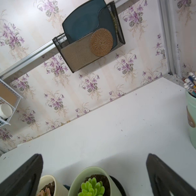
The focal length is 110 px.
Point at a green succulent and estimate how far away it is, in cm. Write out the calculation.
Position in the image: (92, 187)
Opposite edges: (80, 186), (104, 186)
Span in the image = 104 - 80 = 24 px
Actual span: about 5.1 cm
Depth = focal length * actual span / span in the image = 110 * 5.1 / 24 = 23.4 cm
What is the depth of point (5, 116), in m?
0.487
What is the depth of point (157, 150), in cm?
31.7
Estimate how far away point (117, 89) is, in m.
0.649
